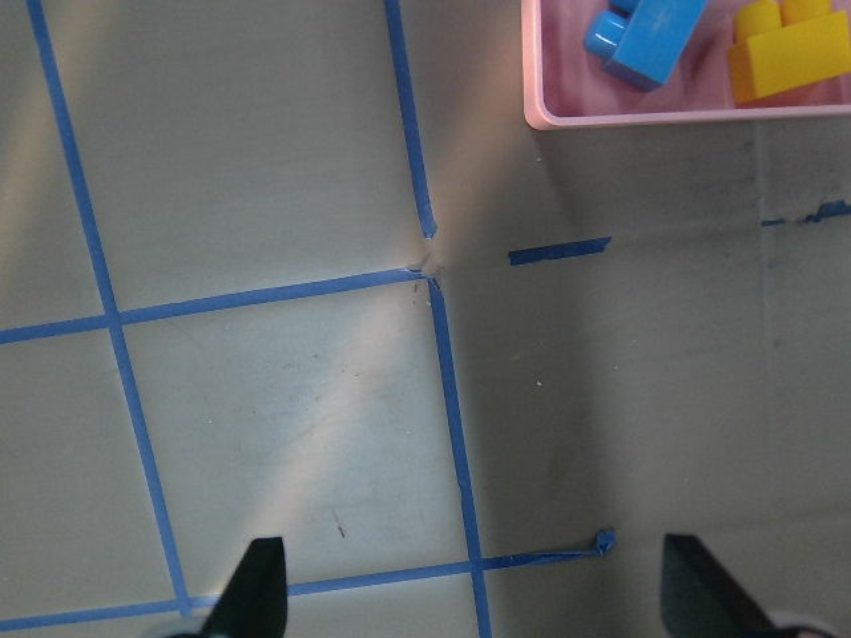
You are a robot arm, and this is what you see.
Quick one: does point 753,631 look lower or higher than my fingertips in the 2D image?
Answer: Lower.
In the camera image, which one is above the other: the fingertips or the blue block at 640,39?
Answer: The blue block at 640,39.
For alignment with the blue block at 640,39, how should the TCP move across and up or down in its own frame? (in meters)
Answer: Right: 0.121 m / up: 0.210 m.
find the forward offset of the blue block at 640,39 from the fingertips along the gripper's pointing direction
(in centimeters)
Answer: About 24.9 cm.
